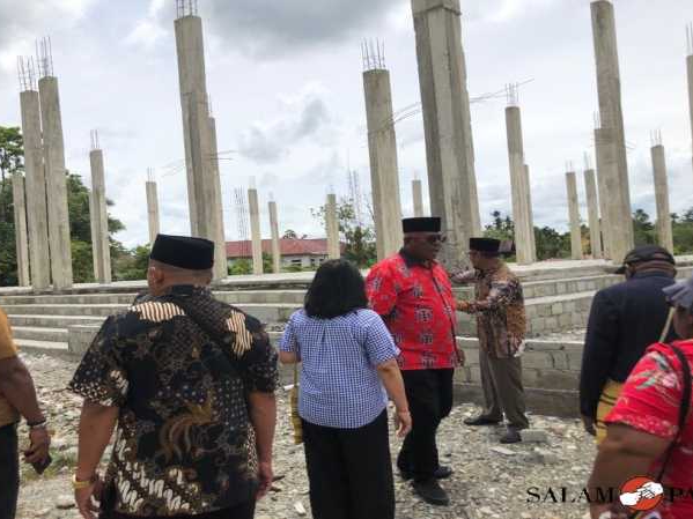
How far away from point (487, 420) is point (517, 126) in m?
11.6

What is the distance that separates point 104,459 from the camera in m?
4.47

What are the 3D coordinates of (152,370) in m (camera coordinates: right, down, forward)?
(-0.57, 0.33, 1.69)

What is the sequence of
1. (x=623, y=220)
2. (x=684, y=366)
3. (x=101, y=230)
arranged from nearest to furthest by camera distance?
(x=684, y=366) → (x=623, y=220) → (x=101, y=230)

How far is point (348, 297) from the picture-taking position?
8.57 feet

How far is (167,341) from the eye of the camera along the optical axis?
66.9 inches

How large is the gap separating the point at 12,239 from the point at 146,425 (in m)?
27.0

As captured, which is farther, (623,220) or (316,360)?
(623,220)

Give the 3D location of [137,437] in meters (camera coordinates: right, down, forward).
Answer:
(-0.62, 0.52, 1.69)

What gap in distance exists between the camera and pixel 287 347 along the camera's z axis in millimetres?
2795

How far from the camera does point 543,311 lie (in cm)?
679

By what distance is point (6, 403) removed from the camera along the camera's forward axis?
2255mm

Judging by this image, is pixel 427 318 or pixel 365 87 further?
pixel 365 87

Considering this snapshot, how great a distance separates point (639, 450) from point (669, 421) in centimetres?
9

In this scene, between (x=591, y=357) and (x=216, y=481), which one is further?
(x=591, y=357)

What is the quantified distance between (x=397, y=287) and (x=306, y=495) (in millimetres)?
1448

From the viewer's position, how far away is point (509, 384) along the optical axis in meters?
4.39

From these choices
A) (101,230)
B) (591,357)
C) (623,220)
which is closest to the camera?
(591,357)

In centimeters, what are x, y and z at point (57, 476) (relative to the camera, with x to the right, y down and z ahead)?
(-216, 162, 427)

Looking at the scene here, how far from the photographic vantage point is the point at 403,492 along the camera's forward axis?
11.4 feet

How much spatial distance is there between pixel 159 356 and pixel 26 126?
45.2ft

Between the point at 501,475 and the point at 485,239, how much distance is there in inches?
64.0

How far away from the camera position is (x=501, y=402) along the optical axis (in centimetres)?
446
